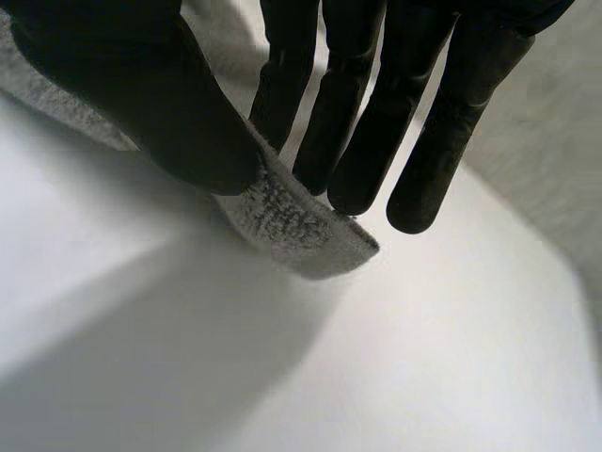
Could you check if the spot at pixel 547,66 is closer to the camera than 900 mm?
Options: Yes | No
Yes

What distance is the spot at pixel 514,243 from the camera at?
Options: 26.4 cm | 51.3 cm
51.3 cm

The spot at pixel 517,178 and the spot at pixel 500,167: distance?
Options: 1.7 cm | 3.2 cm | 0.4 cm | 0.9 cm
3.2 cm

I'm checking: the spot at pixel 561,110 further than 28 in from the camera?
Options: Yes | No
No

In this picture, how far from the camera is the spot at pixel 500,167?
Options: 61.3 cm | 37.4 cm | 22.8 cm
61.3 cm

